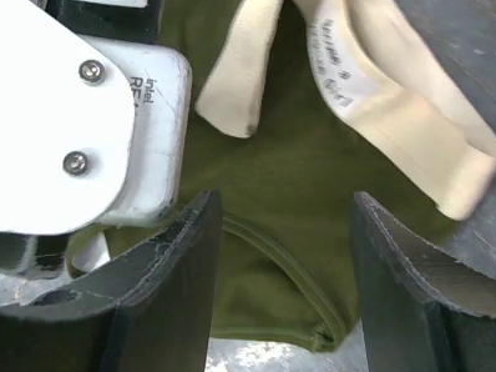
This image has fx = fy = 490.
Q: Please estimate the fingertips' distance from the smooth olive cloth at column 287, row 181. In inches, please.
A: 4.8
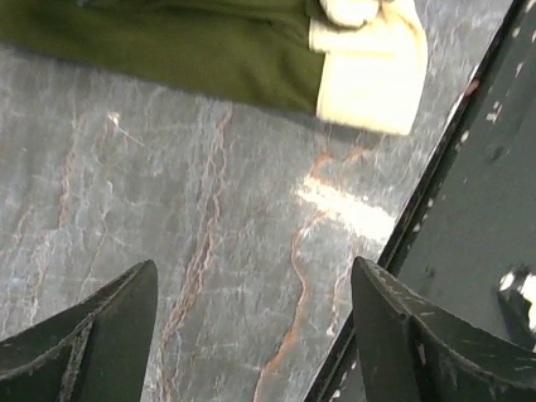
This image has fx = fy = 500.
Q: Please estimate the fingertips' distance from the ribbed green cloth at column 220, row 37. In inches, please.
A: 4.0
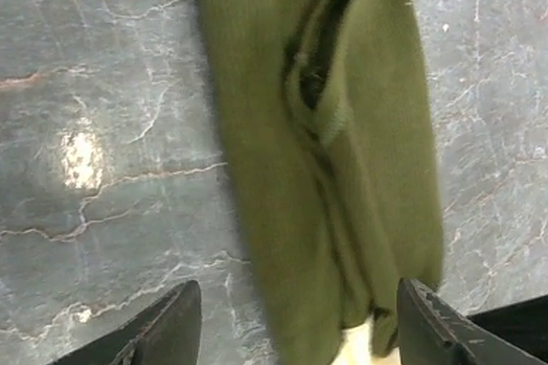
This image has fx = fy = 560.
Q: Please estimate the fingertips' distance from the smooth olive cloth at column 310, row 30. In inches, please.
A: 3.4
